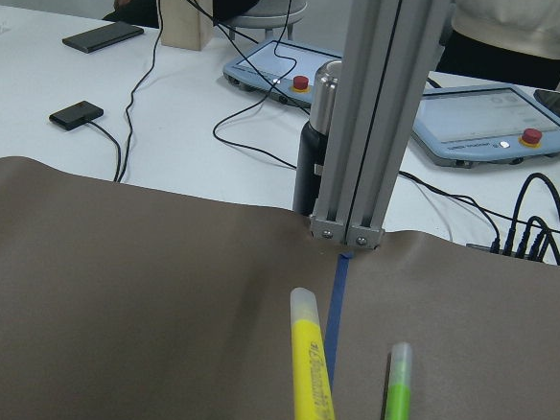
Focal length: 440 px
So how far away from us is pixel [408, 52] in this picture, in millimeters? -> Approximately 317 millimeters
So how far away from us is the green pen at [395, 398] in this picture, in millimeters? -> Approximately 302 millimeters
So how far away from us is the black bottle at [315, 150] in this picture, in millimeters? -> Approximately 423 millimeters
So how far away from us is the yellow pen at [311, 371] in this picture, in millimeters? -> Approximately 176 millimeters
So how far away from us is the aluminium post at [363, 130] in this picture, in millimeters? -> Approximately 356 millimeters
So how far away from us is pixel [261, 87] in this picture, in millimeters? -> Approximately 844 millimeters
